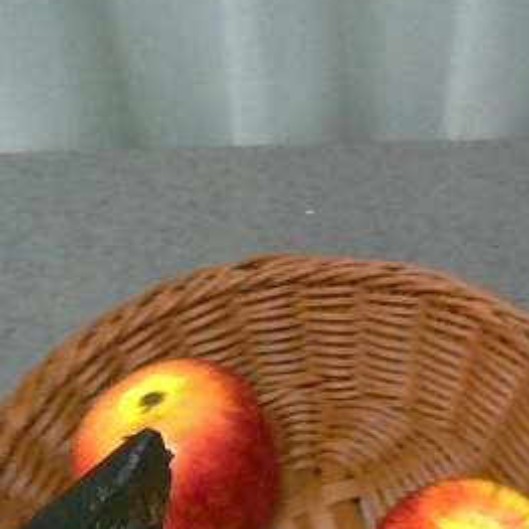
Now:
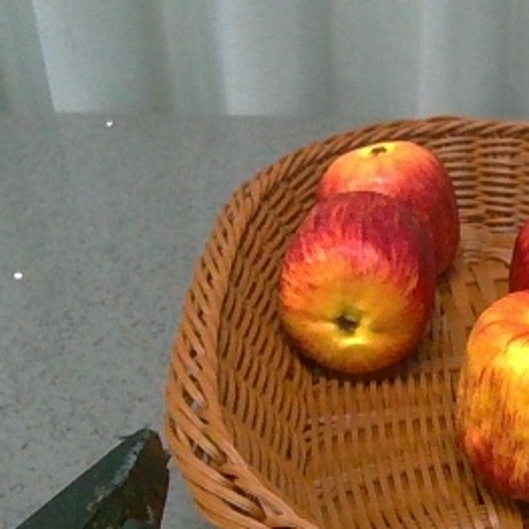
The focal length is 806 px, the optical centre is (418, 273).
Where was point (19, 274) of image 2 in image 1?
out of view
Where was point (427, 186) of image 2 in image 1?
[222, 460]
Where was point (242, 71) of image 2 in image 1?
out of view
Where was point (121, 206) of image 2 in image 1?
out of view
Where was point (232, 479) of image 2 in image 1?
out of view
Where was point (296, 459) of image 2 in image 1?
out of view
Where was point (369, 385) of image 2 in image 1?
out of view
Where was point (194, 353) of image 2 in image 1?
out of view
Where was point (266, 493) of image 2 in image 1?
out of view
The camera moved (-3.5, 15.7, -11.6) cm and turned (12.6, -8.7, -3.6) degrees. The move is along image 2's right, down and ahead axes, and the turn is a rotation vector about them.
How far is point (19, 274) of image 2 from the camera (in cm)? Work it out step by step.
In image 1: out of view, so can't triangulate
Estimated depth ≈ 43.3 cm
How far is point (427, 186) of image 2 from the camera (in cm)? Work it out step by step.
In image 1: (222, 460)
Lens distortion: small
Corrected for the turn = (222, 460) rotated by (-12.6, 8.7, 3.6) degrees = (321, 642)
Disparity in y = 642 − 186 = 456 px
Pixels from centre = 642 − 273 = 369 px
Depth = (focal length × move down − pixels from centre × move ahead) ÷ disparity = (806 × 15.7 − 369 × (-11.6)) ÷ 456 = (12654.2 − (-4280.4)) ÷ 456 = 16934.6 ÷ 456 = 37.1 cm
